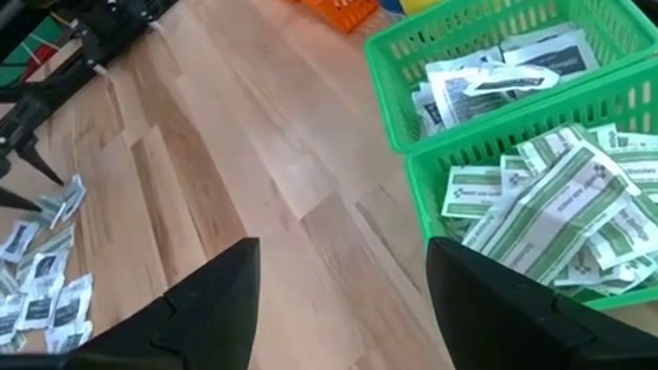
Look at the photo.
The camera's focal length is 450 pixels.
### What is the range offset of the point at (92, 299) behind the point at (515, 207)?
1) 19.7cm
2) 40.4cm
1

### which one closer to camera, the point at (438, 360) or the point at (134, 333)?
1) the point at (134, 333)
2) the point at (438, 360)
1

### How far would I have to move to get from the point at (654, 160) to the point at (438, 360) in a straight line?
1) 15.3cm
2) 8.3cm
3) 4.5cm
1

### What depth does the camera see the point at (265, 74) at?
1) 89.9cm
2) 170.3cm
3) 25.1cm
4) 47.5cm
4

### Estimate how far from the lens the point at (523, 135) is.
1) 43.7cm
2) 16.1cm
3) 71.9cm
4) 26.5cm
4

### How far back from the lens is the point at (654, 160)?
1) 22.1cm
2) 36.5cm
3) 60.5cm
1

